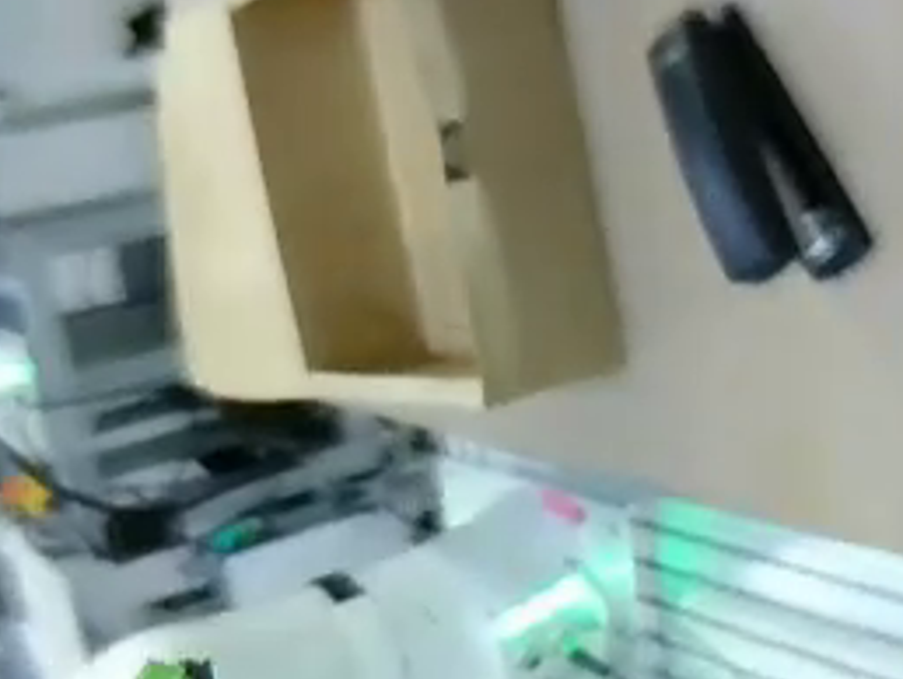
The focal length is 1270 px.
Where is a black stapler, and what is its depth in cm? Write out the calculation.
Position in the image: (768, 190)
Edges: (669, 33), (809, 271)
Apparent size = √((809 - 669)² + (271 - 33)²) = 276 px
Real size ≈ 11.0 cm
Distance = focal length × real size / apparent size = 1270 × 11.0 / 276 = 50.6 cm
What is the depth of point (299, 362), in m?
0.729
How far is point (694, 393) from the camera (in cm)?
59.2
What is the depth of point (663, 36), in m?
0.504
